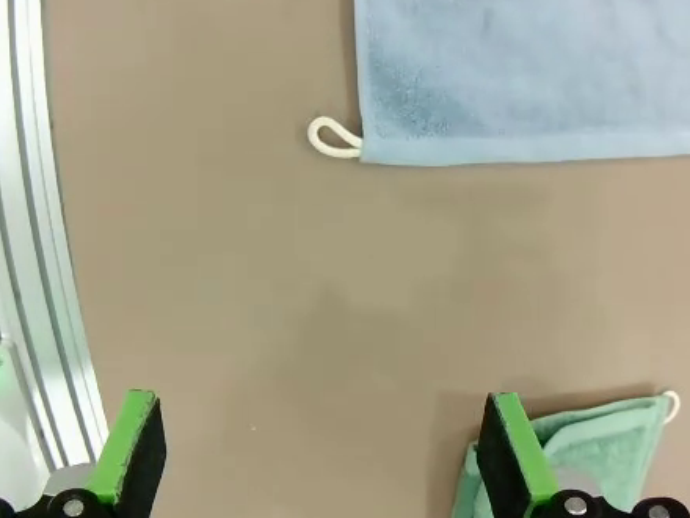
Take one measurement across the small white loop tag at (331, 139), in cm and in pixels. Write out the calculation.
Physical span ≈ 3.4 cm
Endpoints: (310, 124), (359, 158)
Apparent span = sqrt((359 - 310)^2 + (158 - 124)^2) = 60 px
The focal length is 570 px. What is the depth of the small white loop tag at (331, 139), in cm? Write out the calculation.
Depth = focal length * physical span / apparent span = 570 * 3.4 / 60 = 32.3 cm
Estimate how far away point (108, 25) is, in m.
0.280
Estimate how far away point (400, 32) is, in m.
0.304
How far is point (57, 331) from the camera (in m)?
0.456
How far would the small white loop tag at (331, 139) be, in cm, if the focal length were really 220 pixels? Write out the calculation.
Depth = focal length * physical span / apparent span = 220 * 3.4 / 60 = 12.5 cm
